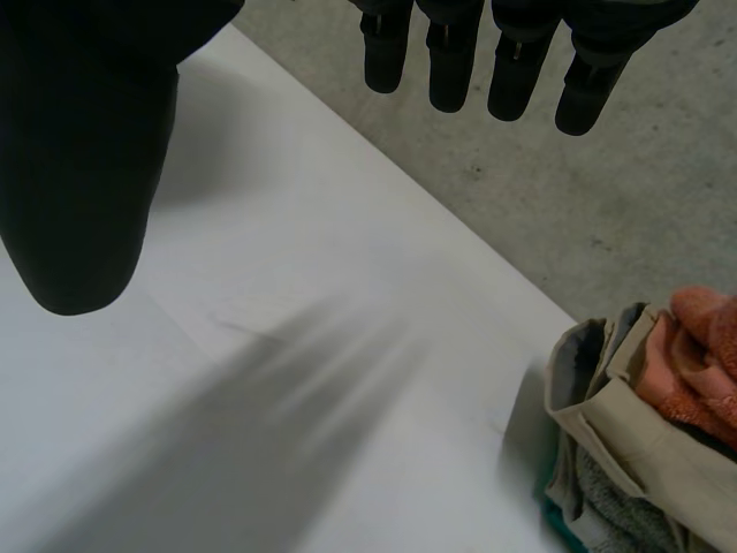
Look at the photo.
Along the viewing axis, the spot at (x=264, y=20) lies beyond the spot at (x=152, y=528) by 0.609 m.
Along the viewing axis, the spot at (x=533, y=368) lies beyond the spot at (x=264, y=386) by 0.214 m.
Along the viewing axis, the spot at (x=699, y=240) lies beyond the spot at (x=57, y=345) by 0.378 m.
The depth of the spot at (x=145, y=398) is 0.221 m.
